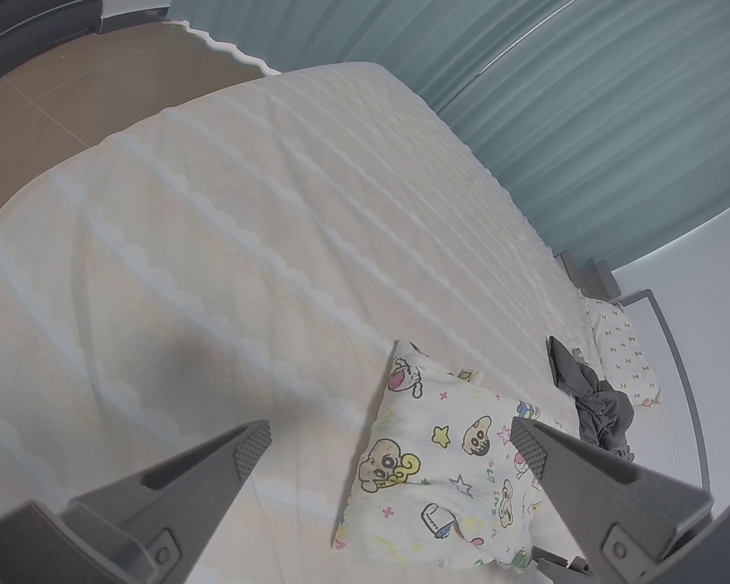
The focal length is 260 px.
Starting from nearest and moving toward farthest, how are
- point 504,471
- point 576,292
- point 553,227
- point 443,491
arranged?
1. point 443,491
2. point 504,471
3. point 576,292
4. point 553,227

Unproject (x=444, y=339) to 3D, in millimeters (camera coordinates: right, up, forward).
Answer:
(103, -62, 324)

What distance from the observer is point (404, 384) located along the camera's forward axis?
0.216 meters

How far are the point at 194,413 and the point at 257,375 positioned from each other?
5.2 cm

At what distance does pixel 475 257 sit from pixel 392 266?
10.03 inches

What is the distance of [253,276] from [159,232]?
0.283 feet

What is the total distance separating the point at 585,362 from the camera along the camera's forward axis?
0.701 meters

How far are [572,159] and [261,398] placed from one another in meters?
1.654

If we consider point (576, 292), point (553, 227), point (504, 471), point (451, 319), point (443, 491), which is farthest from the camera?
point (553, 227)

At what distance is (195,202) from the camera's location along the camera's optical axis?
20.5 cm

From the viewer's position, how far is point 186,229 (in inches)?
7.52

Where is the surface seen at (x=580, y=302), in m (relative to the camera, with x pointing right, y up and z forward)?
(1.202, -0.054, 1.163)

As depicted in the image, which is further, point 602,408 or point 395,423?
point 602,408

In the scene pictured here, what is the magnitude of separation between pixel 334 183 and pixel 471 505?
0.381 metres

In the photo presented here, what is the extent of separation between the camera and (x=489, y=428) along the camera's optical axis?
0.231 metres

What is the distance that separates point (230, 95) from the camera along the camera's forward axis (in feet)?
0.956

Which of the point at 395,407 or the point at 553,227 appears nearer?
the point at 395,407

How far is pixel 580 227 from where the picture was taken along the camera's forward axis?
131.0 cm

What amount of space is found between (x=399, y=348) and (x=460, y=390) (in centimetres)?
7.7

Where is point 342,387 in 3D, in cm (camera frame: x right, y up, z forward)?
(-2.0, -8.2, 21.5)

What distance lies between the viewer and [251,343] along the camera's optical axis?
0.187 meters

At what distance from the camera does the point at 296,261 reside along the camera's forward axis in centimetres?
24.4

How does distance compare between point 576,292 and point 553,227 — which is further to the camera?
point 553,227
